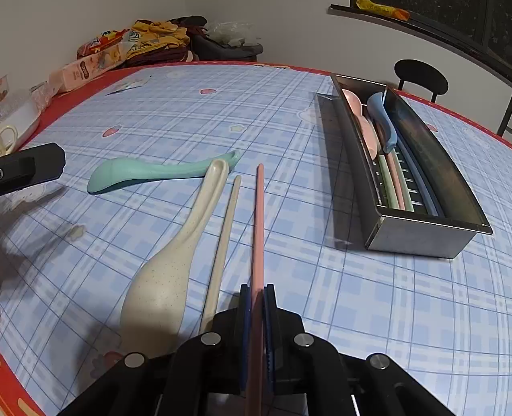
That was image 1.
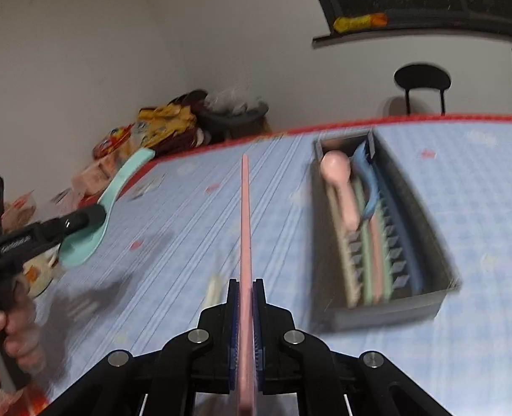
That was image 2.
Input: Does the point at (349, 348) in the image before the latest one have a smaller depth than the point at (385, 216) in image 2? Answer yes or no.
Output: Yes.
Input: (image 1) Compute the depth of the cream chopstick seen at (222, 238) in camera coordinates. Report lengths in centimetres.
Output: 15.6 centimeters.
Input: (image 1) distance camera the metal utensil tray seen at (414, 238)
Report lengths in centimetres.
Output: 13.2 centimeters.
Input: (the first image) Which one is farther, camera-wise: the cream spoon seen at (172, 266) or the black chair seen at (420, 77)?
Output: The black chair.
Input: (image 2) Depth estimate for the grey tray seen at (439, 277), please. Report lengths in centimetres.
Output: 14.7 centimeters.
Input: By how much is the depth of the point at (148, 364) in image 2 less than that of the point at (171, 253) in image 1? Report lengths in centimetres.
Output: 6.7 centimeters.
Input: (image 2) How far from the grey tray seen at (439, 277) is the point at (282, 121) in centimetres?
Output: 125.2 centimeters.
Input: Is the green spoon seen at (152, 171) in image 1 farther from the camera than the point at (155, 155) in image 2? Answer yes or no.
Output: No.
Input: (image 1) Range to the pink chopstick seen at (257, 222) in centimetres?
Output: 16.5 centimeters.
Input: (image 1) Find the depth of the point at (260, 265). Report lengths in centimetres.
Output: 14.1 centimeters.
